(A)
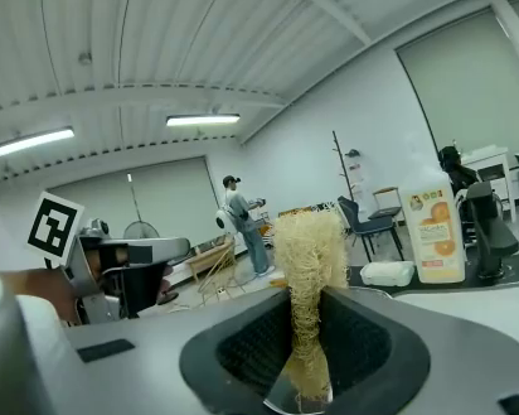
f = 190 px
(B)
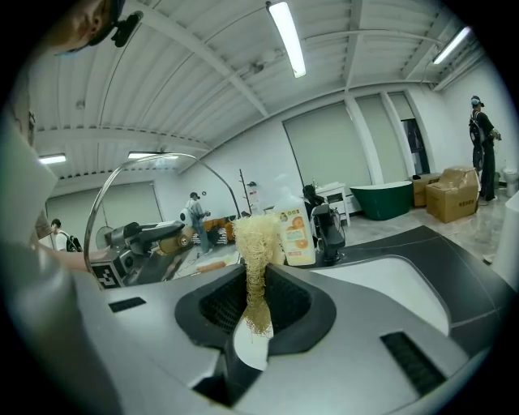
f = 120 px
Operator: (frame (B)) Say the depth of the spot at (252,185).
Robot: 3.10 m
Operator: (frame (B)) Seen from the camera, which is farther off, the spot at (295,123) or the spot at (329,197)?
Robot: The spot at (295,123)
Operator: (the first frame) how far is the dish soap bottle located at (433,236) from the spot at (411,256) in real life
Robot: 1.89 m
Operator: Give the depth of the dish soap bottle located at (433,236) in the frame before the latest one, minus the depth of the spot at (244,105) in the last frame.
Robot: -1.94 m
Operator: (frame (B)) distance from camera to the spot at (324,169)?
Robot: 2.50 m
